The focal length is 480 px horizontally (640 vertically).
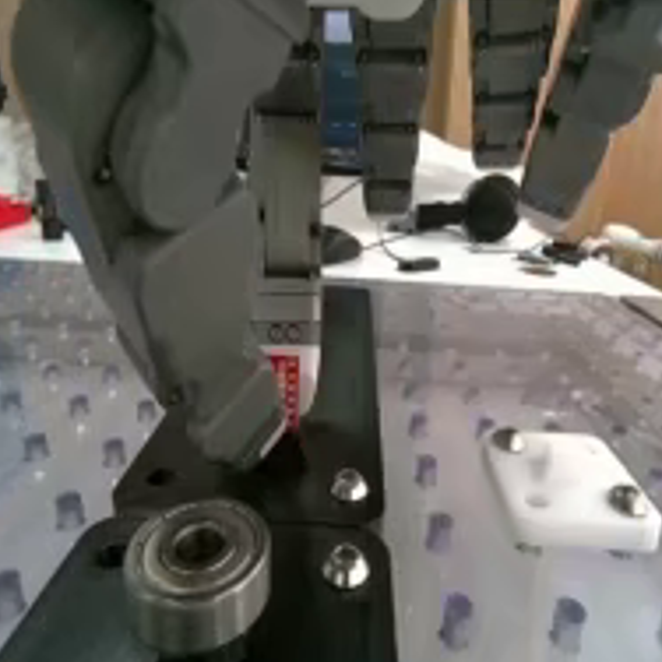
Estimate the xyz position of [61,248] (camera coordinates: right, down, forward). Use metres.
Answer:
(-0.398, -0.092, 0.739)

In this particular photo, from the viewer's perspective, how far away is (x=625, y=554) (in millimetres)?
120

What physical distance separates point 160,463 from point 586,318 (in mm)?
268

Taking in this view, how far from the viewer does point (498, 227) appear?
90.1 cm

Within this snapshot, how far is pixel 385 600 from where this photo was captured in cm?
9.6

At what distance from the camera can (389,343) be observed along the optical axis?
24.7 cm

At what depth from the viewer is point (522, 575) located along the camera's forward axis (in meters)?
0.113

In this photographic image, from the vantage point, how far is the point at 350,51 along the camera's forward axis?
0.933 metres

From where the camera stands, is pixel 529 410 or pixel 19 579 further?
pixel 529 410

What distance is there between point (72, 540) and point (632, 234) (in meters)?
2.673

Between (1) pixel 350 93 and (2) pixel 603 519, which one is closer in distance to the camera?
(2) pixel 603 519

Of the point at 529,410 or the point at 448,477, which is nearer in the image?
the point at 448,477

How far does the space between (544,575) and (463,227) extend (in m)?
0.888

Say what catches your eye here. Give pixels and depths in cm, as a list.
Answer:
- black plate (339, 660): 8.4 cm
- metal bearing (195, 572): 7.8 cm
- white bolted plate (568, 487): 13.0 cm

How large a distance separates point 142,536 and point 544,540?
9.6 cm

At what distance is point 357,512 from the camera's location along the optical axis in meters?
0.119

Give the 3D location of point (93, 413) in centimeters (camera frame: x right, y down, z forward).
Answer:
(-8.5, 2.3, 17.8)

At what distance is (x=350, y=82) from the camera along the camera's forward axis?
3.076ft
